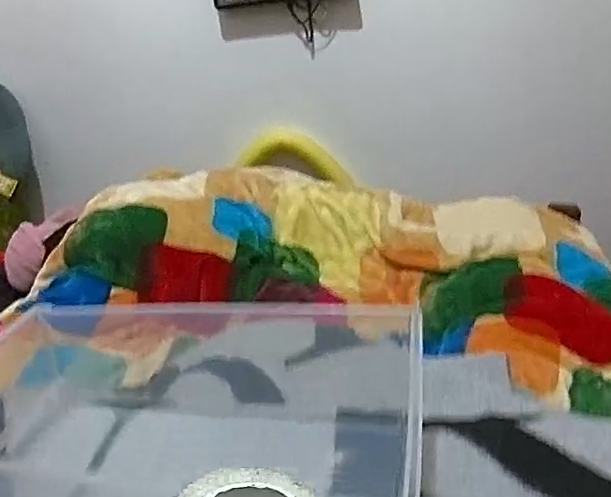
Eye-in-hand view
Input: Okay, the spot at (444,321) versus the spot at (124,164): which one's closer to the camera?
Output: The spot at (444,321)
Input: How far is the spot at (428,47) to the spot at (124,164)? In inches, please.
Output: 41.5 inches
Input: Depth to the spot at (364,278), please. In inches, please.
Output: 33.6 inches
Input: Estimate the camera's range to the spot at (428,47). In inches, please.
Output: 63.2 inches
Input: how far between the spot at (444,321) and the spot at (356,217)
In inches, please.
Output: 9.7 inches
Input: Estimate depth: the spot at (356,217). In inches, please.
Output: 35.5 inches
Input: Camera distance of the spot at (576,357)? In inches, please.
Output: 23.0 inches
